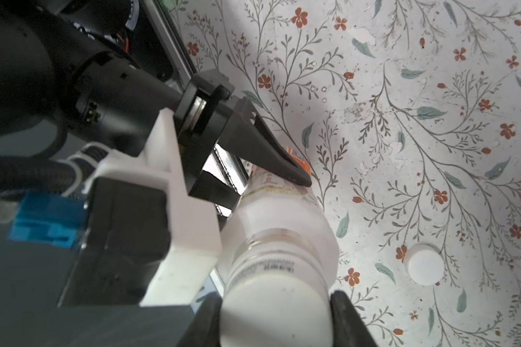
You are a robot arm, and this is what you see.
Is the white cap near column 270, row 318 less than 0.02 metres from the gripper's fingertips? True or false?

True

